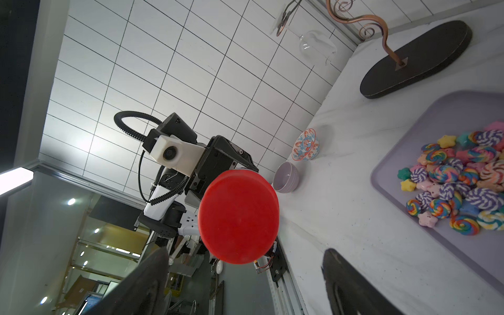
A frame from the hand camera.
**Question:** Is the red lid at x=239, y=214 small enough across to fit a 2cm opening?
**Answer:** no

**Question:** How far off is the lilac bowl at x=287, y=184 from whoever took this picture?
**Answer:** Close to 61.6cm.

